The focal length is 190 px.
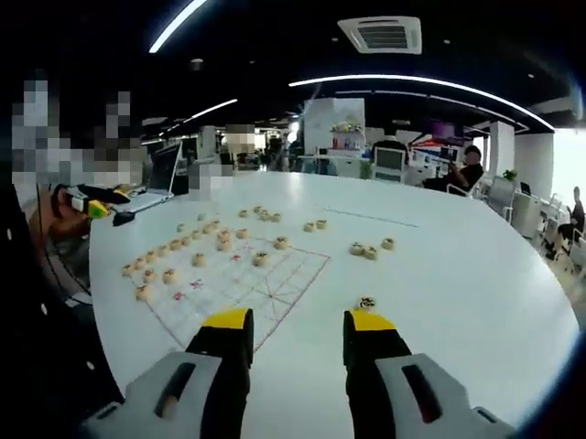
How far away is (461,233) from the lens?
0.361m

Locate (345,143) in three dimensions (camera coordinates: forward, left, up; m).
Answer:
(3.722, -0.994, 1.619)

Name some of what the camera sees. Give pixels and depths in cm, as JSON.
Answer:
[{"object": "laptop", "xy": [154, 183], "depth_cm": 80.2}]

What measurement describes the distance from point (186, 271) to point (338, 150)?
158.83 inches

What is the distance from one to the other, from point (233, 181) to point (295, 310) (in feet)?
3.066

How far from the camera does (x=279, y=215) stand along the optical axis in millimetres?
467

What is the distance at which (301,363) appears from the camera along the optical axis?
14.1cm

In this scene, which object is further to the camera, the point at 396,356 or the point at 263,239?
the point at 263,239

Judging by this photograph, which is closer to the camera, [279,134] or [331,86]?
[331,86]

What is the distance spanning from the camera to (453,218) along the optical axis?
0.459 m

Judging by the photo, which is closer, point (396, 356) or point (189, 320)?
point (396, 356)

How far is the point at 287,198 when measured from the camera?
65.4 centimetres

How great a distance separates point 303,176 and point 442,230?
0.804m

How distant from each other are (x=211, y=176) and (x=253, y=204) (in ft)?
1.057

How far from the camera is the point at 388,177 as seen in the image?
2457 mm

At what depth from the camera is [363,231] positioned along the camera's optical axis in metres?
0.397

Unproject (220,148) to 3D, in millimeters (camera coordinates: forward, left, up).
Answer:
(5170, 2317, 2157)

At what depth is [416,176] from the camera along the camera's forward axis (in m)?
2.446
